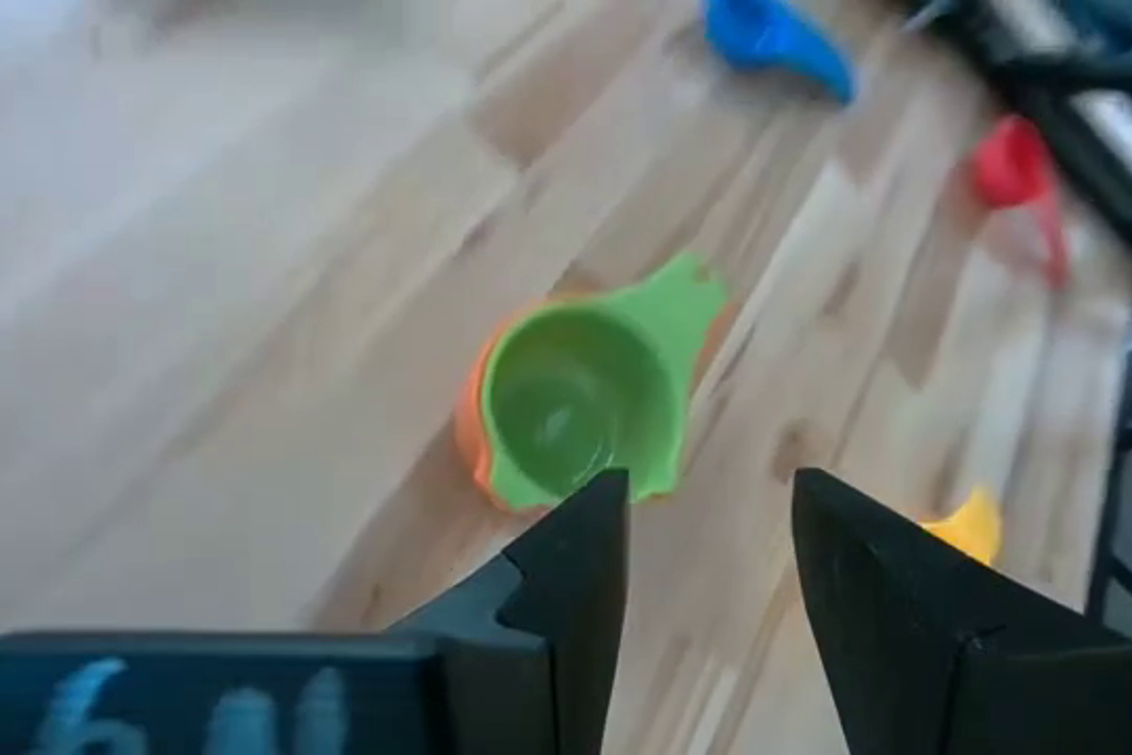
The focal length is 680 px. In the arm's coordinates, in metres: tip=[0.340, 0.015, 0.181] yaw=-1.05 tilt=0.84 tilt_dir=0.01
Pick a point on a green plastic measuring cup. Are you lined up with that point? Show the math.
Green plastic measuring cup: at (592, 365)
Going straight down, the gripper lands at: (455, 584)
Error right in the image: about 0.038 m
Error up in the image: about 0.084 m
Image right, in the arm's axes = (cos(yaw), sin(yaw)) = (cos(-1.05), sin(-1.05)) = (0.498, -0.867)
Image up, in the arm's axes = (-sin(yaw), cos(yaw)) = (0.867, 0.498)
Move = error right * image right + error up * image up = 0.038 * (0.498, -0.867) + 0.084 * (0.867, 0.498) = (0.092, 0.009) m
New position = tip + move = (0.340, 0.015) + (0.092, 0.009) = (0.432, 0.024) m
Length of the move = sqrt(0.092^2 + 0.009^2) = 0.092 m
Lined up (within 0.02 m)? 0.092 >= 0.02, so no
